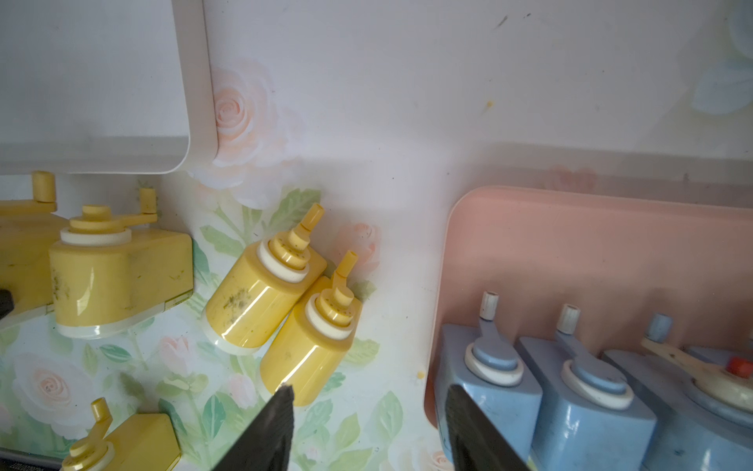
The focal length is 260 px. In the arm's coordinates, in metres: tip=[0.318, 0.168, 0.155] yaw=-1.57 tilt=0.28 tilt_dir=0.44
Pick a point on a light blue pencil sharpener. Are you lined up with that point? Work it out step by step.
Light blue pencil sharpener: at (594, 426)
Spot straight below the gripper: (390, 270)
Offset right in the picture ≈ 0.126 m
Offset up in the picture ≈ -0.059 m
Picture right, in the arm's axes = (cos(yaw), sin(yaw)) = (cos(-1.57), sin(-1.57)) = (0.001, -1.000)
Picture up, in the arm's axes = (-sin(yaw), cos(yaw)) = (1.000, 0.001)
Move = offset right × picture right + offset up × picture up = 0.126 × (0.001, -1.000) + (-0.059) × (1.000, 0.001) = (-0.059, -0.126) m
Target = tip + move = (0.318, 0.168) + (-0.059, -0.126) = (0.259, 0.042) m
Length of the move = √((-0.059)² + (-0.126)²) = 0.139 m
Lined up (within 0.02 m)? 0.139 ≥ 0.02, so no
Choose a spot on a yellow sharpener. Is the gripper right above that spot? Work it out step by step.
Yellow sharpener: at (121, 273)
Spot straight below the gripper: (390, 270)
Offset right in the picture ≈ -0.188 m
Offset up in the picture ≈ 0.009 m
Picture right, in the arm's axes = (cos(yaw), sin(yaw)) = (cos(-1.57), sin(-1.57)) = (0.001, -1.000)
Picture up, in the arm's axes = (-sin(yaw), cos(yaw)) = (1.000, 0.001)
Move = offset right × picture right + offset up × picture up = -0.188 × (0.001, -1.000) + 0.009 × (1.000, 0.001) = (0.009, 0.188) m
Target = tip + move = (0.318, 0.168) + (0.009, 0.188) = (0.327, 0.356) m
Length of the move = √(0.009² + 0.188²) = 0.188 m
Lined up (within 0.02 m)? 0.188 ≥ 0.02, so no
